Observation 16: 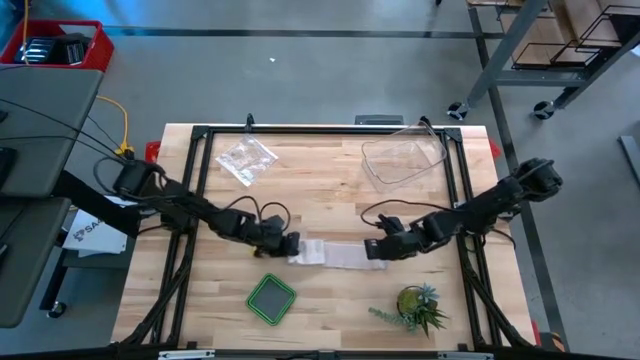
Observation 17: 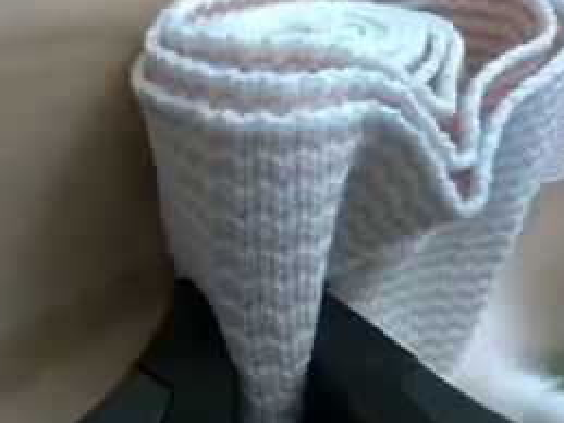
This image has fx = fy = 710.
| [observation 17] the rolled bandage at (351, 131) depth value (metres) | 0.088 |
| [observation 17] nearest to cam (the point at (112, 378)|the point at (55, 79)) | point at (55, 79) |
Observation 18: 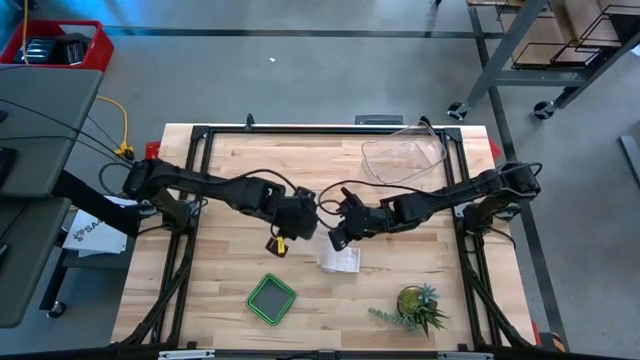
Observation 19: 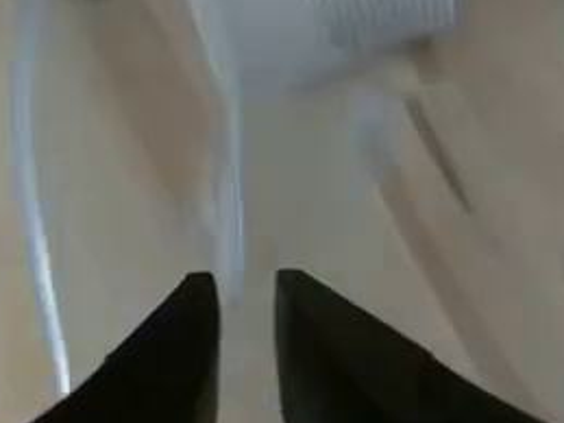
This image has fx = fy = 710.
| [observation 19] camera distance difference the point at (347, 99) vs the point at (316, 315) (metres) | 0.180 |
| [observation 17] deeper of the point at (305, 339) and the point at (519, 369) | point at (519, 369) |
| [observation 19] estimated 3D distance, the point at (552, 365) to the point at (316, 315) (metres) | 0.203 |
